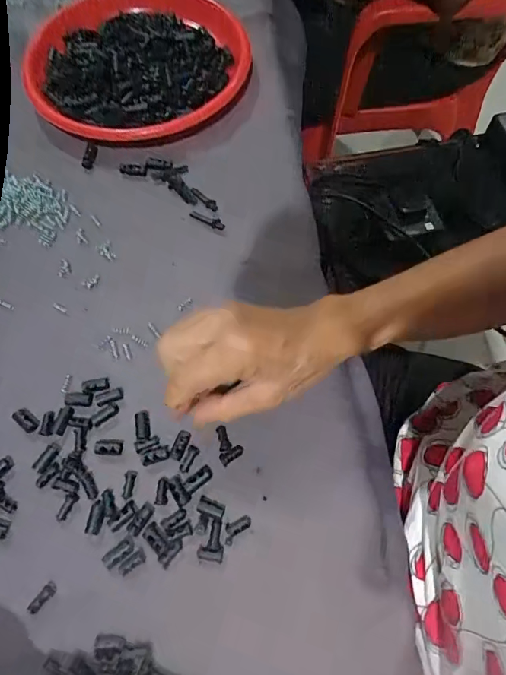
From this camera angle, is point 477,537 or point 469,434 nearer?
point 477,537

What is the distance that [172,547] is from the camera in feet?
0.93

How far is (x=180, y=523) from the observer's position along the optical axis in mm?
291

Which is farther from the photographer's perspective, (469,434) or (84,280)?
(84,280)

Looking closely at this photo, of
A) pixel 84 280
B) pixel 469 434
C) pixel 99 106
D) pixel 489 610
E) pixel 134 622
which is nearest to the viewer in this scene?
pixel 489 610

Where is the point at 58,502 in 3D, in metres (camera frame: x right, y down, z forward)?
(-0.131, 0.111, 0.295)

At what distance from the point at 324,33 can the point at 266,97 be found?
10.89 inches

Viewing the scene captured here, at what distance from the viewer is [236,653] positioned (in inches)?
10.29

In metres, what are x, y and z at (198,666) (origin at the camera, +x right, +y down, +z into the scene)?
(-0.032, 0.194, 0.260)

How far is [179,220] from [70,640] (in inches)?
12.43

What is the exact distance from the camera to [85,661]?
0.26 metres

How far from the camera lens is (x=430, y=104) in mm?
683

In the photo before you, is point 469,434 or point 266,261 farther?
point 266,261

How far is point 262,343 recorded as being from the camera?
0.25 m

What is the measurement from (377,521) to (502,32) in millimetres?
614

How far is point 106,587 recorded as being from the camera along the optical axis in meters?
0.28

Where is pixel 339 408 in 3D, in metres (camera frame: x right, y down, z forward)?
(0.066, 0.054, 0.335)

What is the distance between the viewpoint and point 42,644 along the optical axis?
26.5 cm

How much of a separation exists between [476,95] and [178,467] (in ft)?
2.36

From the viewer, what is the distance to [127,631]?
268mm

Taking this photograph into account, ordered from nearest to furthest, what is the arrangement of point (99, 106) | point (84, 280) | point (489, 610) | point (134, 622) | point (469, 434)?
point (489, 610) < point (134, 622) < point (469, 434) < point (84, 280) < point (99, 106)

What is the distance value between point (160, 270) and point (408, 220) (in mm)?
329

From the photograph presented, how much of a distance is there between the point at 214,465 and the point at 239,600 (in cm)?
8.2
